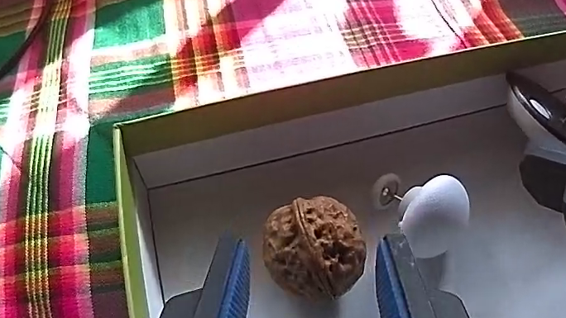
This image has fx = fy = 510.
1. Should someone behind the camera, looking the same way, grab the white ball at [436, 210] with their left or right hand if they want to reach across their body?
Left.
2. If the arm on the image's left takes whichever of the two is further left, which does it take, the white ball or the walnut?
The walnut.
